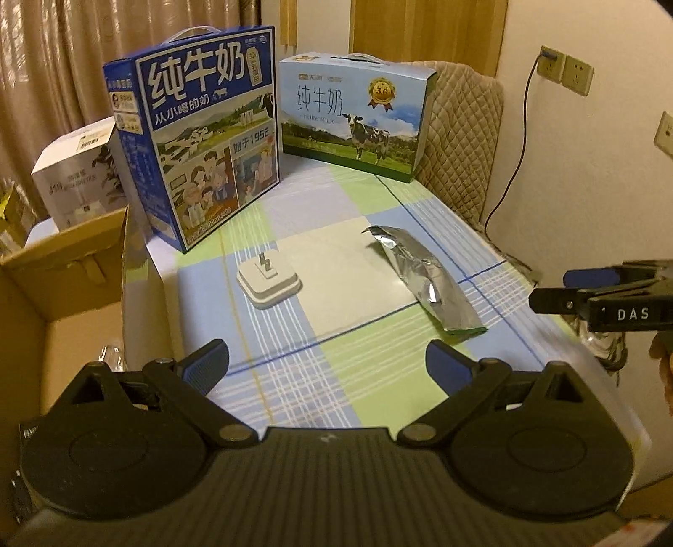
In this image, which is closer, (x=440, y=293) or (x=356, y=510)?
(x=356, y=510)

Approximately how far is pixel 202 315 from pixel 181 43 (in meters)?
0.32

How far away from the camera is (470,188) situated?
34.99 inches

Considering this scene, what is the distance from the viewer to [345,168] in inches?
23.26

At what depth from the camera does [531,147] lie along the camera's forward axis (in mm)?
727

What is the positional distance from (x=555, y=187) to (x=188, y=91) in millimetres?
904

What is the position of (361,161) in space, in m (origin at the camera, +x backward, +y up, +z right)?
(-0.569, 0.198, 0.064)

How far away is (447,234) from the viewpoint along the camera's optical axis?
0.46 m

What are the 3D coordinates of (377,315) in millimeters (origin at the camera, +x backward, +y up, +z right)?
(-360, -57, 57)

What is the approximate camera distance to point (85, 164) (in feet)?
0.98

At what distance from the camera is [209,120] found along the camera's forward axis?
348 millimetres

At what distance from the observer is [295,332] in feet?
1.12

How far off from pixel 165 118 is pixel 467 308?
404 millimetres

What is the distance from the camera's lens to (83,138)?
30.3cm

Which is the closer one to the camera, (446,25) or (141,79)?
(141,79)

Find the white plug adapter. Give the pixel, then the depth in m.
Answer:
(269, 279), 0.357 m

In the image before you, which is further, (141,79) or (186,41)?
(186,41)

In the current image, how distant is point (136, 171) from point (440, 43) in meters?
0.73
